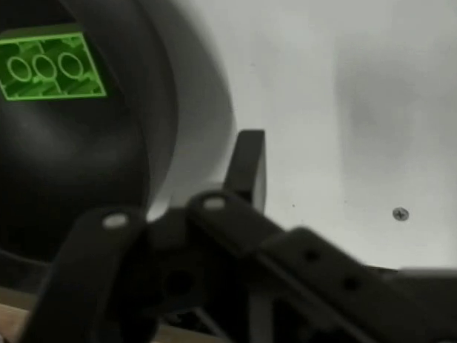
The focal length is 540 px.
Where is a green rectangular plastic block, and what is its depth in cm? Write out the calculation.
Pixel: (40, 60)
Opposite edges: (39, 26), (46, 99)
Apparent size = sqrt((46 - 39)^2 + (99 - 26)^2) = 73 px
True size ≈ 3.6 cm
Depth = focal length * true size / apparent size = 540 * 3.6 / 73 = 26.6 cm
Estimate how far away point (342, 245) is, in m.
0.288
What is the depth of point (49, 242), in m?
0.272
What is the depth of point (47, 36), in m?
0.240
